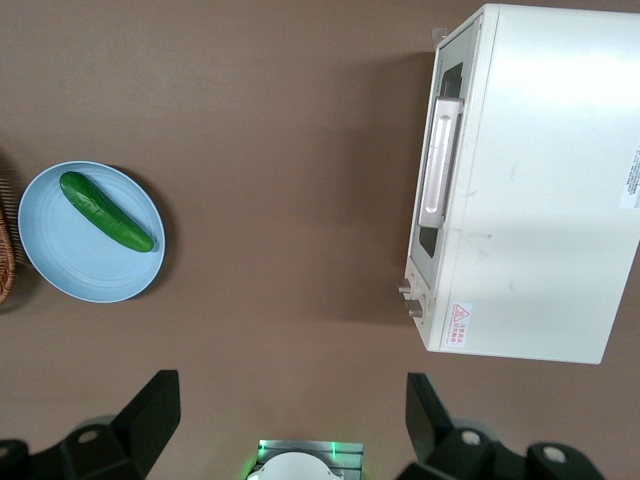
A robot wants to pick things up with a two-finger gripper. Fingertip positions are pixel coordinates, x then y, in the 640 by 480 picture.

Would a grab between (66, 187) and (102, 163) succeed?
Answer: No

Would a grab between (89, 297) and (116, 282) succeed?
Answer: No

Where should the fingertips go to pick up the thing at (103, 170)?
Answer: [[101, 274], [104, 305]]

